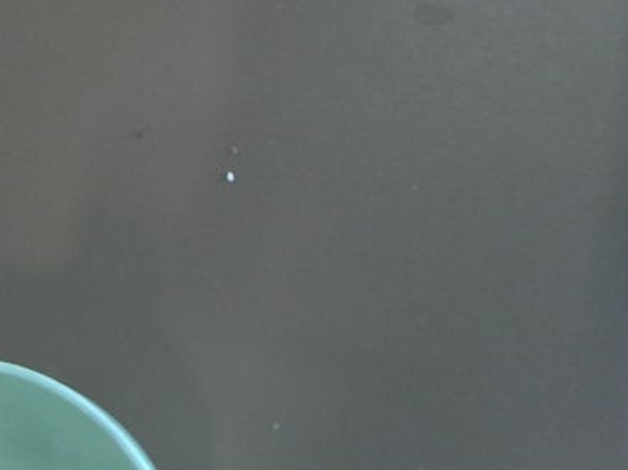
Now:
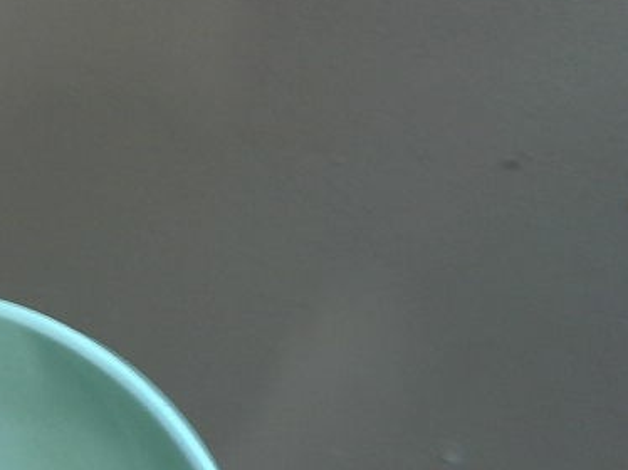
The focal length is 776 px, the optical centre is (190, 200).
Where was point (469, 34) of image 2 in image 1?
[115, 18]
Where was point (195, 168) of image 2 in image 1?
out of view
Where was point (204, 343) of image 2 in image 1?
out of view
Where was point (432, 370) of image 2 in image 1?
[40, 299]
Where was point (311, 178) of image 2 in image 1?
out of view
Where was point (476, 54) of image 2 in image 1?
[118, 35]
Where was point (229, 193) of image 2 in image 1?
out of view
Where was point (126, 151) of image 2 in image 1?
out of view
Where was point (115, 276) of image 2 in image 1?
out of view
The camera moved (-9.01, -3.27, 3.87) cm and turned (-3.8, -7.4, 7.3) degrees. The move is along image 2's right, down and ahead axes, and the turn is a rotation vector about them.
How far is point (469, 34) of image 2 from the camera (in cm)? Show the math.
In image 1: (115, 18)
Lens distortion: small
Corrected for the turn = (115, 18) rotated by (3.8, 7.4, -7.3) degrees = (189, -31)
Disparity in x = 189 - 469 = -280 px
Pixels from centre = 189 - 190 = -1 px
Depth = (focal length * move right - pixels from centre * move ahead) / disparity = (776 * (-9.01) - (-1) * 3.87) / (-280) = (-6991.76 - (-3.87)) / (-280) = -6987.89 / (-280) = 25.0 cm
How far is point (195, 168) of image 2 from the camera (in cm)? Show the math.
In image 1: out of view, so can't triangulate
Estimated depth ≈ 27.6 cm
